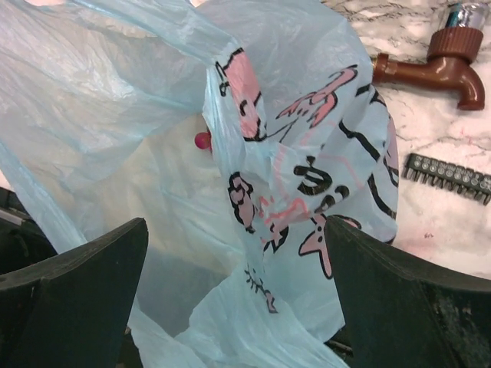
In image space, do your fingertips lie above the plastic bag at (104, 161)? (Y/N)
N.
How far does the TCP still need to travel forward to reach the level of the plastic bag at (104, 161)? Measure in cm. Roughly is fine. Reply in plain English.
Depth-wise, along the approach, the plastic bag at (104, 161) lies in front of the fingers by 18 centimeters.
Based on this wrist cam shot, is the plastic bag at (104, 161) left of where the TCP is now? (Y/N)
Y
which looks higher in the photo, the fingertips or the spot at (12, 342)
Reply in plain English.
The fingertips are higher in the photo.
